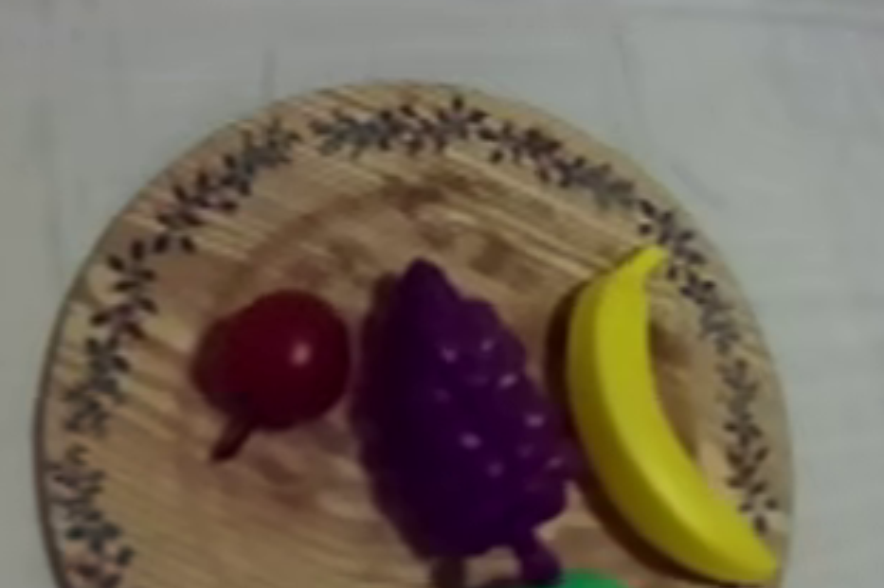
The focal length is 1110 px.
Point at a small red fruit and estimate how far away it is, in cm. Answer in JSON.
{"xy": [277, 353], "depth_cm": 39.4}
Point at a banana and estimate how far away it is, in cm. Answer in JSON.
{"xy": [680, 515], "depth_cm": 44.0}
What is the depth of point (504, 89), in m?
0.511
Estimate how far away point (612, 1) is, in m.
0.550
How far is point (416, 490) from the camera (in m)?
0.411
